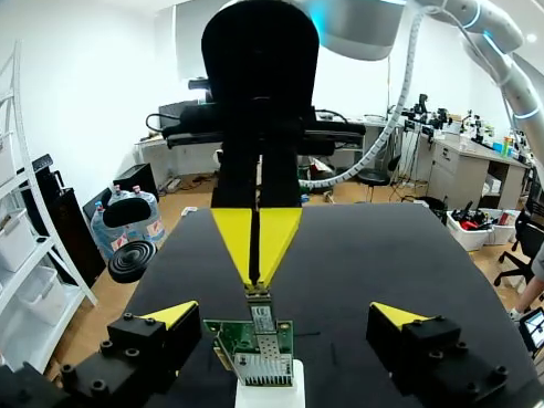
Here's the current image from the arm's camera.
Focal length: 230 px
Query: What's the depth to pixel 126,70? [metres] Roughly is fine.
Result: 2.03 m
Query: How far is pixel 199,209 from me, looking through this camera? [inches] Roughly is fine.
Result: 25 in
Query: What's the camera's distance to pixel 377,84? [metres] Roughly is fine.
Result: 2.36 m
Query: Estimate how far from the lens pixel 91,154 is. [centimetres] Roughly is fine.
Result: 174 cm
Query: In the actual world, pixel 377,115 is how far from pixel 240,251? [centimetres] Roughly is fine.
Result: 294 cm
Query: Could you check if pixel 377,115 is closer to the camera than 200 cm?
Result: no
